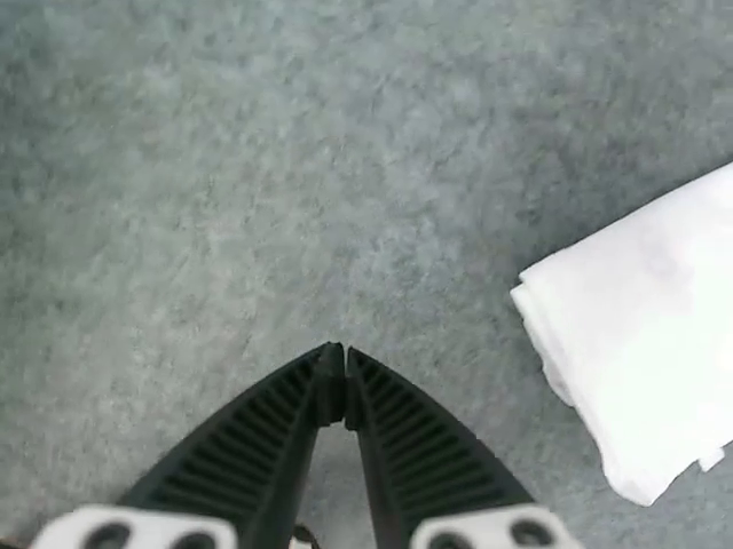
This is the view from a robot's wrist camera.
Query: Point x=596, y=428 — depth?
Result: 257mm
Query: So how far is point x=572, y=349 from the folded white shirt at x=647, y=344?
Result: 40mm
Query: Not the pixel distance, the real one: how far is point x=567, y=17 from point x=596, y=428?
Result: 203mm
Query: Can you estimate how far point x=325, y=130 is from point x=218, y=421?
Result: 182mm
Query: How far away from the viewer does the folded white shirt at x=647, y=344 sit?
Result: 257mm
